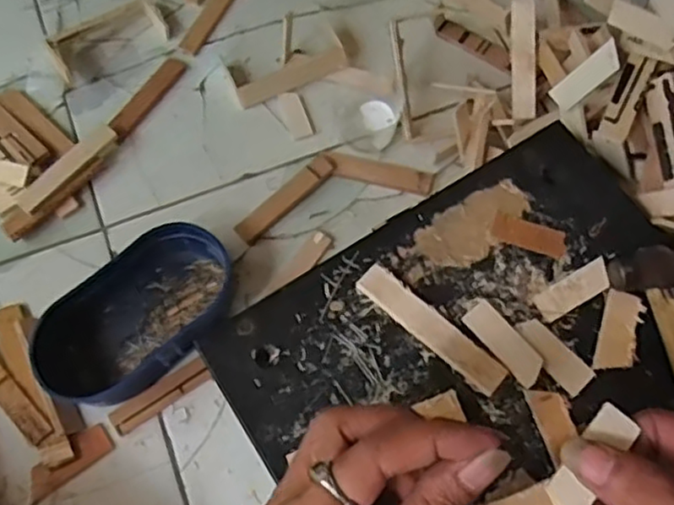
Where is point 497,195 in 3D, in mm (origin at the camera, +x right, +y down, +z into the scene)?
(101, -36, 425)

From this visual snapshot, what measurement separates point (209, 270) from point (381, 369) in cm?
20.5

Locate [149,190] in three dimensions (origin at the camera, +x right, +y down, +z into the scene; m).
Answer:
(-0.160, -0.053, 0.574)

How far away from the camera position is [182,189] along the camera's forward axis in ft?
1.89

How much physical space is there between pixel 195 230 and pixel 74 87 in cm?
20.6

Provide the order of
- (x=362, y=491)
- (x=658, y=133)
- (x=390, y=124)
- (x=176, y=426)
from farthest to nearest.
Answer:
(x=390, y=124)
(x=176, y=426)
(x=658, y=133)
(x=362, y=491)

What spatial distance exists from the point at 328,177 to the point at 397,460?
351 millimetres

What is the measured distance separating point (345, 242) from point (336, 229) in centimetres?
1.4

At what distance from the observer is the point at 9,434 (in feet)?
1.61

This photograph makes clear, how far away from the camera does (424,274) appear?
0.41 metres

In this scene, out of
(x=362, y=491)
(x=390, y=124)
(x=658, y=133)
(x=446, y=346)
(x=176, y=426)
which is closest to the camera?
(x=362, y=491)

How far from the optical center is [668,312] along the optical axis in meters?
0.39

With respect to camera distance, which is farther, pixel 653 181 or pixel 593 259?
pixel 653 181

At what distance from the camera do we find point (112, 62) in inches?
24.41

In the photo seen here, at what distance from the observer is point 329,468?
0.25m

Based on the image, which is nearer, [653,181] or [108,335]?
[653,181]

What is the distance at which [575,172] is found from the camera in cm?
43.6

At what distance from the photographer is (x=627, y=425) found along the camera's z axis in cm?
27.9

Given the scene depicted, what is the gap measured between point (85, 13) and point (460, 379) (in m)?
0.50

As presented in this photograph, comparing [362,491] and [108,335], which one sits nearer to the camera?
[362,491]

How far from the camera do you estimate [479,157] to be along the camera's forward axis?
55.1 centimetres

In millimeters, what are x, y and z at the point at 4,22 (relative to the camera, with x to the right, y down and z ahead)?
(-312, -216, 633)

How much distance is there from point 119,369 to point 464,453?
0.34 m
